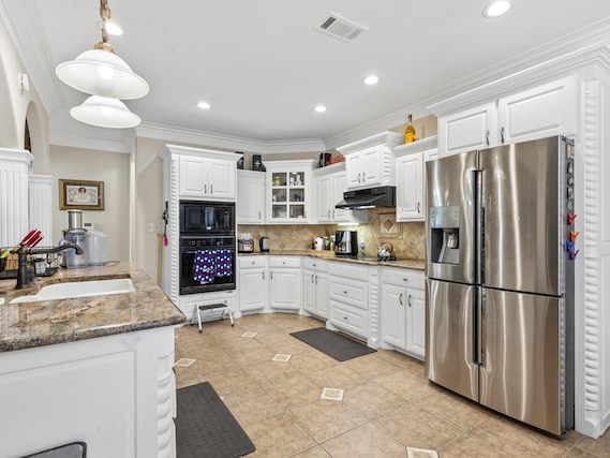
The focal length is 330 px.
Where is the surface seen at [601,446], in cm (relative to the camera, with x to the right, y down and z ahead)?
(170, 124, 189)

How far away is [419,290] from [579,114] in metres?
1.75

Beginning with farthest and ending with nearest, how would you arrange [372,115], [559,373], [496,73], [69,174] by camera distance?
[69,174] > [372,115] > [496,73] > [559,373]

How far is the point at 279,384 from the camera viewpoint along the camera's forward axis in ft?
8.86

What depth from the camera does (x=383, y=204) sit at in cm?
362

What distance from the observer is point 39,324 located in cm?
110

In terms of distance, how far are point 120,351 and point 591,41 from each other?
137 inches

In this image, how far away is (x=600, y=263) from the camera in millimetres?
2009

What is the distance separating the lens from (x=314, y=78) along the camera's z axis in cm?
324

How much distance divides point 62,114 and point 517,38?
5.09m

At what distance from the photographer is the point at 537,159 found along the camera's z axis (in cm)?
201

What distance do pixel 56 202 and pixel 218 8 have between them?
14.7 ft

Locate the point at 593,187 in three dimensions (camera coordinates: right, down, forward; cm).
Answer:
(175, -25, 201)

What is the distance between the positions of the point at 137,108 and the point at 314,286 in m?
3.11

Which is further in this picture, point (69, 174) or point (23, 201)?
point (69, 174)

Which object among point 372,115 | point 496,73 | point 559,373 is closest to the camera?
point 559,373

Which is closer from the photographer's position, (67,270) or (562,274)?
(562,274)

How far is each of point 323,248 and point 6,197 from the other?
149 inches

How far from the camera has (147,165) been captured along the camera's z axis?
4.60m

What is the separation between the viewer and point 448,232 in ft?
8.34

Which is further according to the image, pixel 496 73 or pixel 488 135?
pixel 496 73

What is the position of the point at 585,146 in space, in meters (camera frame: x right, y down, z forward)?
(1.71, -0.50, 2.01)

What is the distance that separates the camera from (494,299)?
2.19 m
